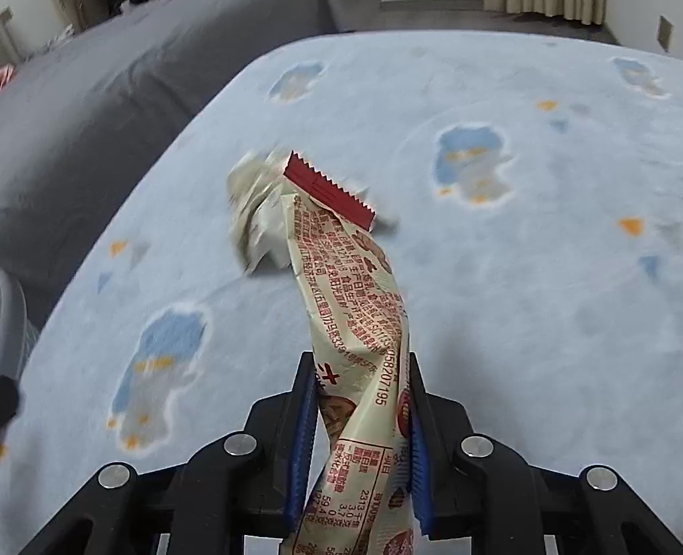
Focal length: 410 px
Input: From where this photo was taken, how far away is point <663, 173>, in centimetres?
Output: Estimated at 21.0 centimetres.
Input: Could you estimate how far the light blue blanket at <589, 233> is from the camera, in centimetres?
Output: The depth is 19.7 centimetres.
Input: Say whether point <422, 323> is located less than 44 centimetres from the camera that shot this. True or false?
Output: true
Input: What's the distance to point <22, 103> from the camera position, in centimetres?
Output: It's about 70.8 centimetres away.
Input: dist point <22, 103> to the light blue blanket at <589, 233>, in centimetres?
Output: roughly 112.3 centimetres
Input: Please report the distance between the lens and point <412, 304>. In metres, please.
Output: Roughly 0.196 metres from the viewpoint.
